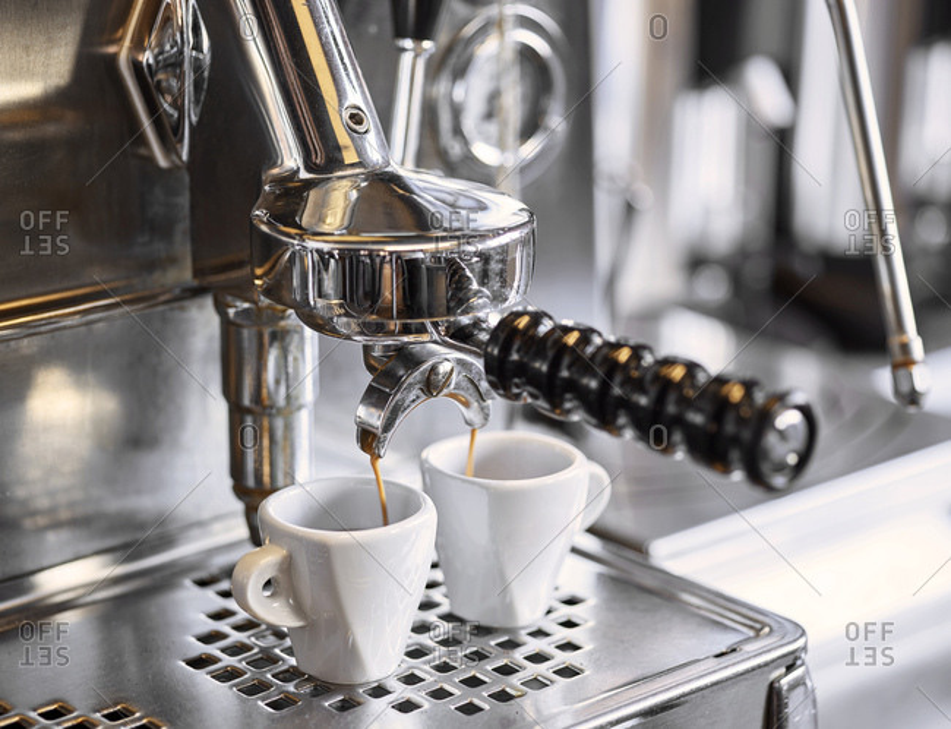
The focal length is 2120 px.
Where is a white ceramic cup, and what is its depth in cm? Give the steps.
Pixel: (340, 574)
Edges: (324, 679), (354, 476)
Size in pixels = sqrt((354 - 324)**2 + (679 - 476)**2) = 205 px
Actual size ~ 7.1 cm
Distance from the camera = focal length * actual size / size in pixels = 2120 * 7.1 / 205 = 73.4 cm
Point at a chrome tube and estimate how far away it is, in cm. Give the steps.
Pixel: (268, 398)
Edges: (256, 539), (259, 302)
Size in pixels = sqrt((259 - 256)**2 + (539 - 302)**2) = 237 px
Actual size ~ 8.8 cm
Distance from the camera = focal length * actual size / size in pixels = 2120 * 8.8 / 237 = 78.7 cm
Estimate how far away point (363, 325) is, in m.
0.67
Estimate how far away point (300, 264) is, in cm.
67.2
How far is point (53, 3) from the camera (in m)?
0.76
